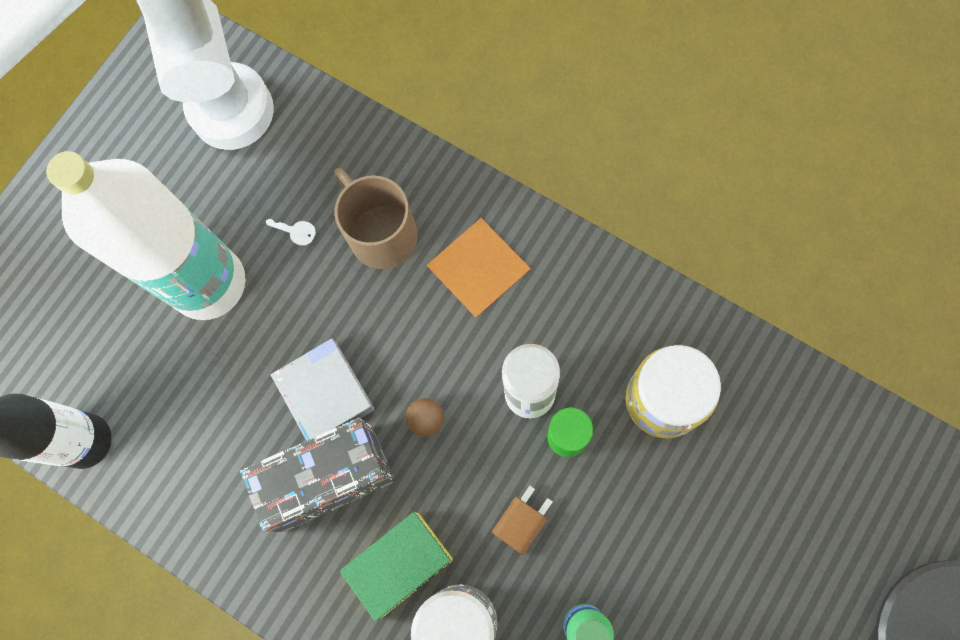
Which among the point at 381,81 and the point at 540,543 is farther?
the point at 381,81

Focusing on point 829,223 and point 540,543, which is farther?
point 829,223

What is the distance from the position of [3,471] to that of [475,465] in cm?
141.3

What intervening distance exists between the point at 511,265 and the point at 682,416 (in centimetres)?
26.1

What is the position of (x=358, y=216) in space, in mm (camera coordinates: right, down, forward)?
(-137, -117, 982)

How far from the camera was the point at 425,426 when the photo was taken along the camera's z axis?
35.13 inches

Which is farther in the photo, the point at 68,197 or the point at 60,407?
the point at 60,407

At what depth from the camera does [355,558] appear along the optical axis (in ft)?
2.845

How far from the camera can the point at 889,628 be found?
841 mm

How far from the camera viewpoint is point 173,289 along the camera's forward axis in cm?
85.6

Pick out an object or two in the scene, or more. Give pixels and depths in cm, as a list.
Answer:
- box (322, 390): 91.6 cm
- tile (478, 267): 96.6 cm

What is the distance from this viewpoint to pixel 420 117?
2030mm

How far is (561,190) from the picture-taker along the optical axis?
1969mm

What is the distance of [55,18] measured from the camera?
75.3 cm

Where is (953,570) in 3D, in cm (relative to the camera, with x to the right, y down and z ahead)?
(46.2, 24.5, 85.1)

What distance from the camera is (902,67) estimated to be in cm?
200.0

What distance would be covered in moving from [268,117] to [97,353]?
1.077 ft

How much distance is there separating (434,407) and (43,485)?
4.393 ft
